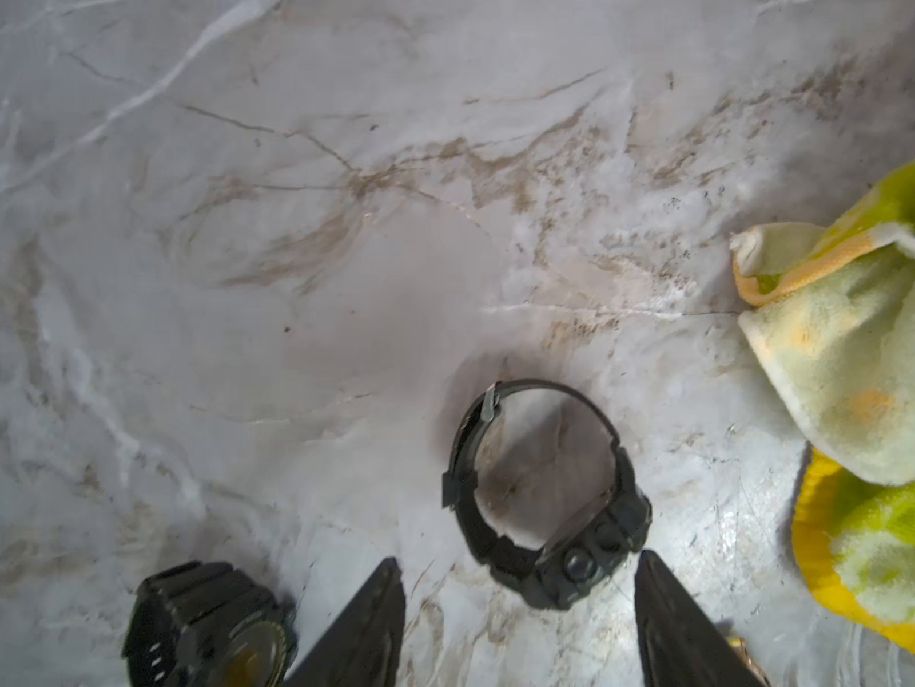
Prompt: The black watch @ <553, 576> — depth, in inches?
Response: Roughly 5.0 in.

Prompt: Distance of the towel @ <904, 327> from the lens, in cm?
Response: Roughly 11.9 cm.

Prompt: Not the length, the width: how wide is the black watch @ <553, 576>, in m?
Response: Roughly 0.075 m.

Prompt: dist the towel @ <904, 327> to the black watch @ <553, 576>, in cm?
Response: Roughly 13.2 cm.

